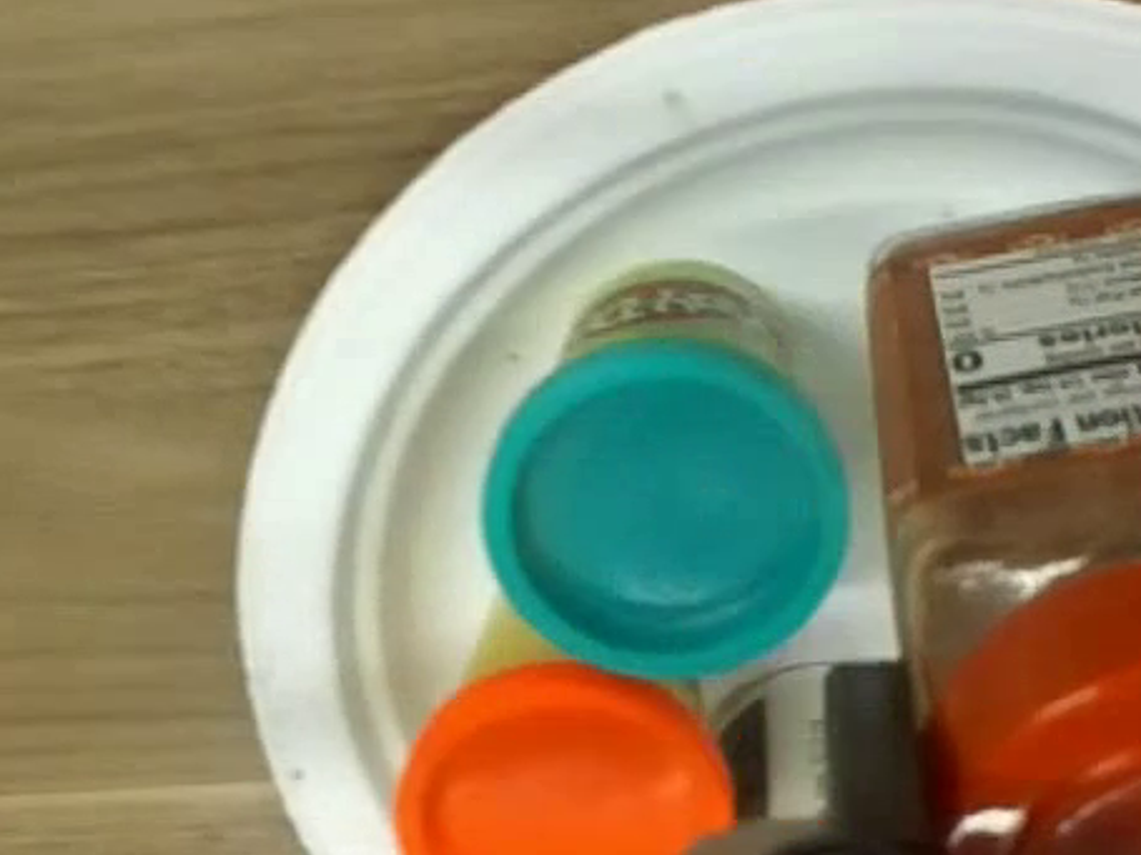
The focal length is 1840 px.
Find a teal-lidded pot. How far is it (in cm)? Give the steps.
Location: (668, 490)
Endpoints: (489, 553), (815, 411)
Span in the image = sqrt((815 - 489)**2 + (553 - 411)**2) = 356 px
True span ~ 4.9 cm
Distance from the camera = focal length * true span / span in the image = 1840 * 4.9 / 356 = 25.3 cm
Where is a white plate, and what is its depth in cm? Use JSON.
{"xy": [811, 121], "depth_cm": 27.0}
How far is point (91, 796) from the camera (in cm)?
33.7
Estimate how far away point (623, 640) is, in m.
0.261
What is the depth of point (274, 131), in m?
0.281
